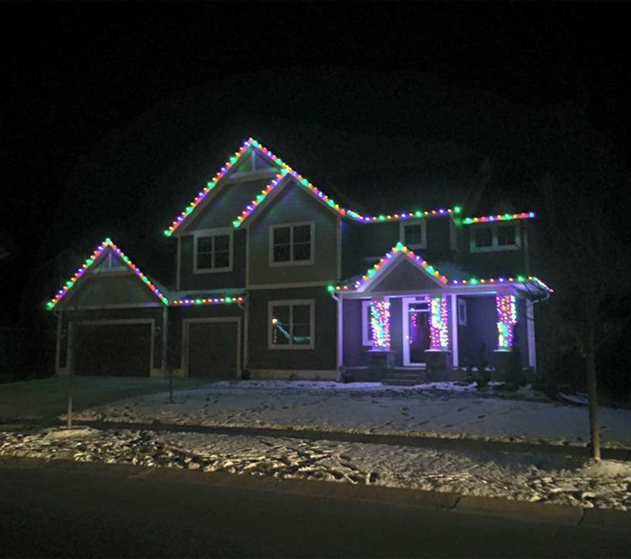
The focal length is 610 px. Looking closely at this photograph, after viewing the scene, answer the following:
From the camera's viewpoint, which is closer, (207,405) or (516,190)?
(207,405)

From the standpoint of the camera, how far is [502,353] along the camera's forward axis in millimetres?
17859

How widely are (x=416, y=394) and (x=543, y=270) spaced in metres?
5.96

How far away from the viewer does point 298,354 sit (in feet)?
68.1

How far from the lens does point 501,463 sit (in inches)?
311

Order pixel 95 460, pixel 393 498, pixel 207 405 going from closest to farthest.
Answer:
pixel 393 498 < pixel 95 460 < pixel 207 405

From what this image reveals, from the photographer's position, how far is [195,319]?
22.4 metres

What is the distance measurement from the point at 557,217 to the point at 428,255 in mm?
11198

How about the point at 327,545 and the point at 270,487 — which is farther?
the point at 270,487

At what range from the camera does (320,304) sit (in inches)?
810

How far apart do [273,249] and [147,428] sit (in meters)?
10.9

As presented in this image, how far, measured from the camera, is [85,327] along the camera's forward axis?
44.5 feet

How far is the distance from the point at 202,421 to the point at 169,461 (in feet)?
10.8

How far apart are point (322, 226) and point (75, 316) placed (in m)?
10.7

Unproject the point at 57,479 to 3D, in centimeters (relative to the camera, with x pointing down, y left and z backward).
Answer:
(259, 334, -788)

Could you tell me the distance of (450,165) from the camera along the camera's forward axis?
22.9 m

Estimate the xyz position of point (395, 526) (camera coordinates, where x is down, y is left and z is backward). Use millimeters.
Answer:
(2340, -761, -5770)

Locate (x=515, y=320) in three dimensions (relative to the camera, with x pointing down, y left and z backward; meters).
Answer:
(1.25, -6.05, -18.41)

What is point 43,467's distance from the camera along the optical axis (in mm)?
8695

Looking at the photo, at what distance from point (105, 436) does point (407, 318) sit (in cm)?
1157

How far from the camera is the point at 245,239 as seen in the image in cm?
2208

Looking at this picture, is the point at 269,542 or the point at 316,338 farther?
the point at 316,338

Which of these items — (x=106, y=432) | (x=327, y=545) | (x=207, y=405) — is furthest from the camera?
(x=207, y=405)
